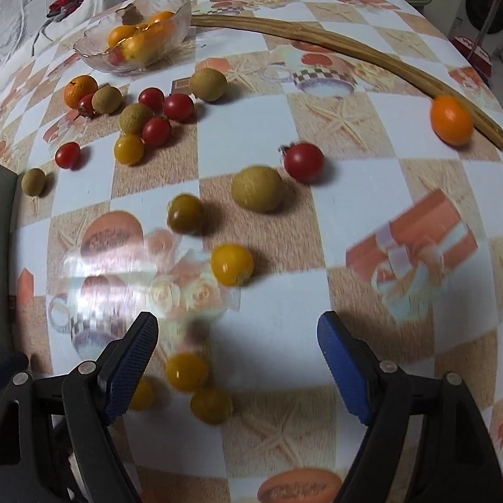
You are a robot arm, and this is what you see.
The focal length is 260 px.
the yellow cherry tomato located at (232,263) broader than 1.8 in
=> No
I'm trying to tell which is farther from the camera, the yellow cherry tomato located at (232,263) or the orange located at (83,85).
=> The orange
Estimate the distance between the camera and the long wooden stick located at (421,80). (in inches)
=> 5.4 in
